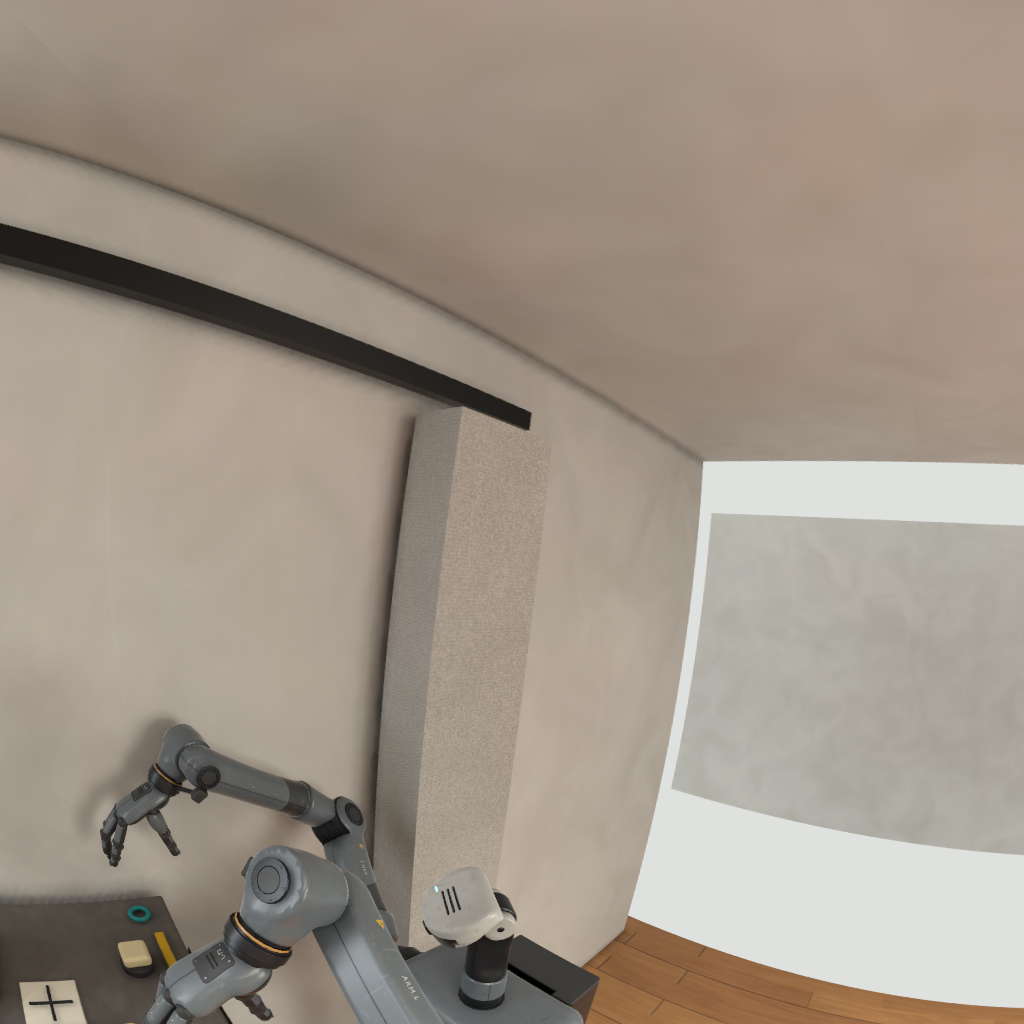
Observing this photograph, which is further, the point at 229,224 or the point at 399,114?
the point at 229,224

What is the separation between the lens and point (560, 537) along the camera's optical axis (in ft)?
5.133

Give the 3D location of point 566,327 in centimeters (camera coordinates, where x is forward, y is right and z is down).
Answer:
(120.6, 13.4, -45.2)

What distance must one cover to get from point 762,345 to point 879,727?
3866mm

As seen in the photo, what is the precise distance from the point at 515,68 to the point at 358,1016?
0.986m

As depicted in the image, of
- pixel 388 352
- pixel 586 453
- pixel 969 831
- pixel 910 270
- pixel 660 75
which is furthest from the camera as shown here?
pixel 969 831

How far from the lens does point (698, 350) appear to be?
121.2 cm

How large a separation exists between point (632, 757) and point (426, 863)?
1.321 meters

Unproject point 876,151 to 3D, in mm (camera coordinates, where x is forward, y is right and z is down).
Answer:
(440, 479, -474)

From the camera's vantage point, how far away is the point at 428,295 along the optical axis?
1.109 metres

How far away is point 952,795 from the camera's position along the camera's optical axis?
2635 millimetres

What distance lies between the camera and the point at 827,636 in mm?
3684

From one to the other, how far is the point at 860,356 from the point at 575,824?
6.033ft

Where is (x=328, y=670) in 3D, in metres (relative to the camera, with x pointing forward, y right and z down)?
(0.988, -0.379, 0.328)

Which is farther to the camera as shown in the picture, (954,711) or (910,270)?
(954,711)

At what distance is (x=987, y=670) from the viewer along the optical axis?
2688 millimetres

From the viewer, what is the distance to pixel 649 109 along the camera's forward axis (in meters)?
0.495

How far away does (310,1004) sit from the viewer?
85.7 cm

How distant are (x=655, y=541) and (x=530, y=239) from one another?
1.469 meters

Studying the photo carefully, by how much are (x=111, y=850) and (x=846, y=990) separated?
3.173 m

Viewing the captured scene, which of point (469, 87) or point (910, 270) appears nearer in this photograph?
point (469, 87)

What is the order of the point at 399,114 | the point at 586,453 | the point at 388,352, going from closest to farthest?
the point at 399,114 → the point at 388,352 → the point at 586,453

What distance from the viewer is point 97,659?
63.9 cm
